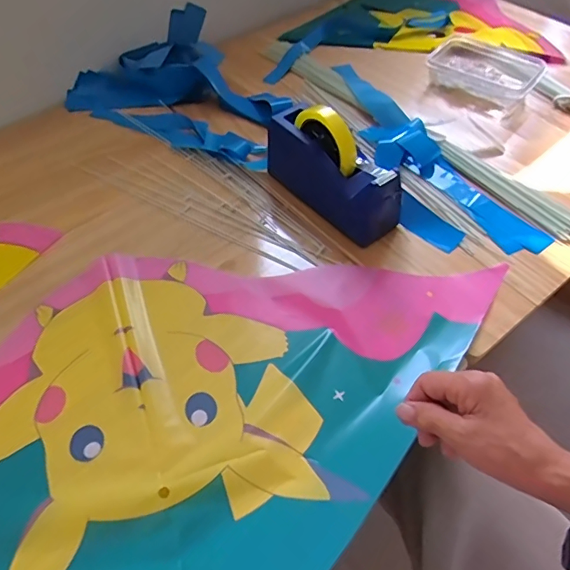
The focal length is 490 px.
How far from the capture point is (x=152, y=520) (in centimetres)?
44.6

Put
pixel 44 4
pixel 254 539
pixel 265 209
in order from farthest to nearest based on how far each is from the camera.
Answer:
pixel 44 4, pixel 265 209, pixel 254 539

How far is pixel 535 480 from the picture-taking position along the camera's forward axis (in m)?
0.348

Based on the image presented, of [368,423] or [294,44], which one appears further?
[294,44]

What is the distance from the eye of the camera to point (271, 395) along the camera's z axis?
0.520 meters

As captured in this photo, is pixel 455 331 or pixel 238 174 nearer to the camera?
pixel 455 331

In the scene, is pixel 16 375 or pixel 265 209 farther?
pixel 265 209

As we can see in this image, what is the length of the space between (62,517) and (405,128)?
0.666 metres

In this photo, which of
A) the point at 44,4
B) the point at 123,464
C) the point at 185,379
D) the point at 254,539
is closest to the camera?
the point at 254,539

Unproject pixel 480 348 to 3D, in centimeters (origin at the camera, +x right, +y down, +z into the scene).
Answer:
(21.8, 7.1, 54.8)

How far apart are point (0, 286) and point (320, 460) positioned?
44.8 cm

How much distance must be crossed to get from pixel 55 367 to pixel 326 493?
1.069 ft

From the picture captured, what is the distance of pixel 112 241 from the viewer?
0.654m

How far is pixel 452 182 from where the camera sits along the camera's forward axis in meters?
0.729

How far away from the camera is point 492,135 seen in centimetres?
77.3

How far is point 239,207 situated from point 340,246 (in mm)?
158

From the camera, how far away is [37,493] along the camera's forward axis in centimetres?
46.5

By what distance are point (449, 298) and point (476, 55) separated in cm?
55.1

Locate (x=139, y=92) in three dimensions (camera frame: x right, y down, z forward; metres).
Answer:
(-0.259, -0.341, 0.871)

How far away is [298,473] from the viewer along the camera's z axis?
1.543 feet

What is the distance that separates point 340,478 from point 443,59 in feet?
2.390

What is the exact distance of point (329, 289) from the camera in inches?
23.72

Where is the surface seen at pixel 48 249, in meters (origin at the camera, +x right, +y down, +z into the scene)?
(-0.313, -0.047, 0.651)
